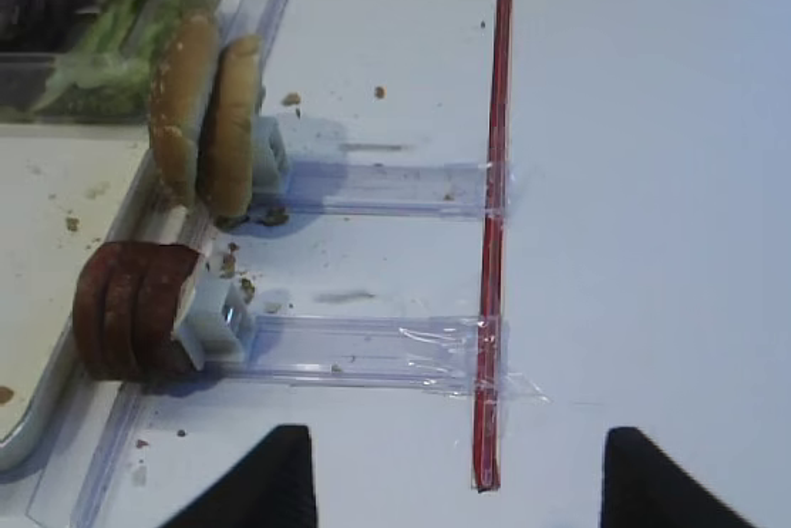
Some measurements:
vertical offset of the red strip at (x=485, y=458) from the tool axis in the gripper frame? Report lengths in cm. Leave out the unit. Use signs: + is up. -10.9
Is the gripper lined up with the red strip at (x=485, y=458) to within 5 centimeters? No.
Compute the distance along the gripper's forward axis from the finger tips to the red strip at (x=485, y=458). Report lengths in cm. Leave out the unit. 15.8
